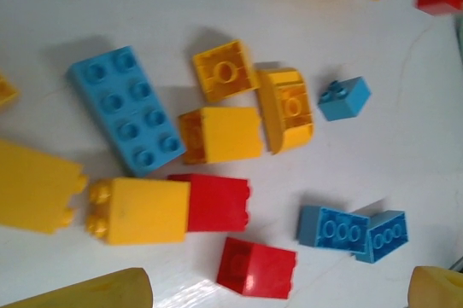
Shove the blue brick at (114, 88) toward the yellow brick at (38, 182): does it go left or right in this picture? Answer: left
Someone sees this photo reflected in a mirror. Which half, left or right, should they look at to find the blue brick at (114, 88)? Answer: right
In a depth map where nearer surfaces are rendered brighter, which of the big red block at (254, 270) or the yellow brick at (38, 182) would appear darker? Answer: the big red block
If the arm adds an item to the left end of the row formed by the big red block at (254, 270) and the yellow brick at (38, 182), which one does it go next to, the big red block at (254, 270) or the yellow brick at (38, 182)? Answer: the yellow brick
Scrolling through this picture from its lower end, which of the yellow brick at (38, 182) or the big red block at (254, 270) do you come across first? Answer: the big red block
